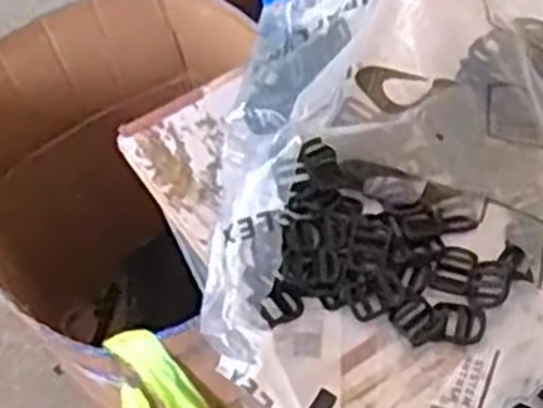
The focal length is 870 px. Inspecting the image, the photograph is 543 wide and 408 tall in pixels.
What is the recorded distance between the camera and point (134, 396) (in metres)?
0.887

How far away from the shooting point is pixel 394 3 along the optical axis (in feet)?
2.030

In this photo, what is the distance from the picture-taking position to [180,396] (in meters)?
0.896

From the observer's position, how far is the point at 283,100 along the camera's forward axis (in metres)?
0.627

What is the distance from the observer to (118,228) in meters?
1.425

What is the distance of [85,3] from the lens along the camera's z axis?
3.972 ft

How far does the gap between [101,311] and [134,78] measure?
0.396m

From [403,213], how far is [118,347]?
1.242 feet

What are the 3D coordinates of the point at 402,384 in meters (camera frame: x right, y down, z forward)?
(0.078, 0.109, 0.515)

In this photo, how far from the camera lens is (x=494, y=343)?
516 millimetres

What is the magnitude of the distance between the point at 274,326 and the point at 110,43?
0.790m

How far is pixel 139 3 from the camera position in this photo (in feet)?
4.044

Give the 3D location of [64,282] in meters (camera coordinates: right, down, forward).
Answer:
(-0.315, 0.124, 1.417)

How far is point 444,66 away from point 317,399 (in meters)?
0.263

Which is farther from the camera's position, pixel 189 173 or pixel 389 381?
pixel 189 173

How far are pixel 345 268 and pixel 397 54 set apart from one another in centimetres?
16.9

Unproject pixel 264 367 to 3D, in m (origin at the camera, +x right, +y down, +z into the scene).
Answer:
(-0.004, 0.095, 0.510)

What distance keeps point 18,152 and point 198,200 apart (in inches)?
27.28

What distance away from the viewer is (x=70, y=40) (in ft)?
4.017
